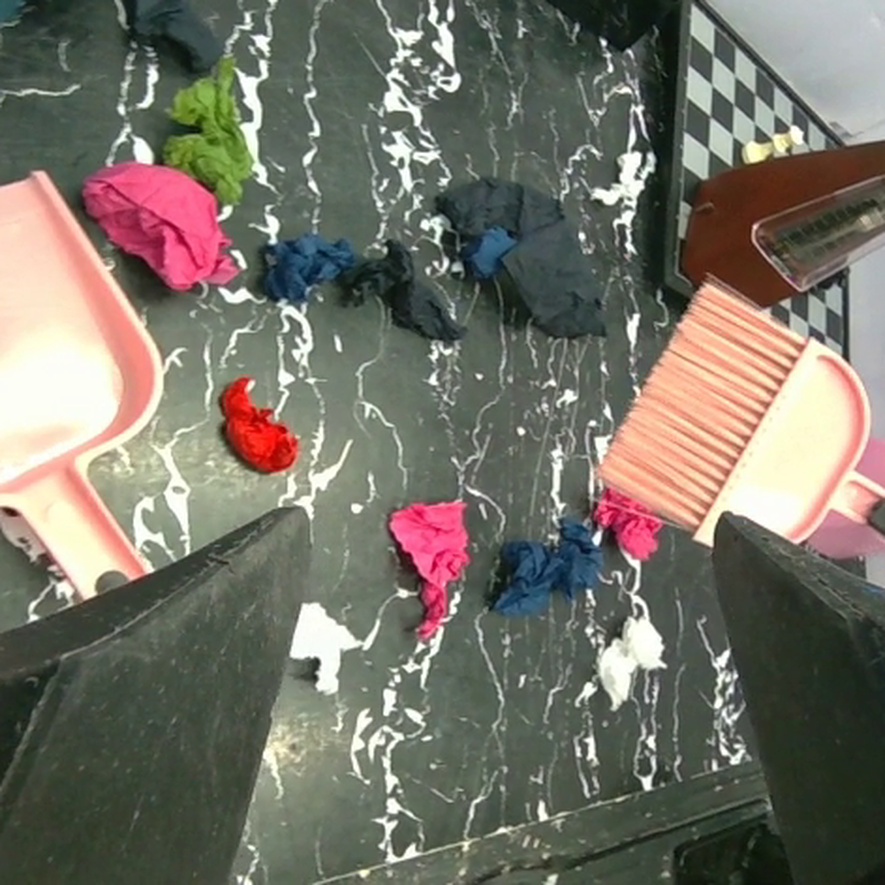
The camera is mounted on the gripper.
1. If the pale pink plastic dustpan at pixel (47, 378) must leave the photo by the nearest side, which way does it travel, left or right?
Left.
2. When the pale pink plastic dustpan is dragged toward the photo's centre, which side of it trails, right or left?
Left.
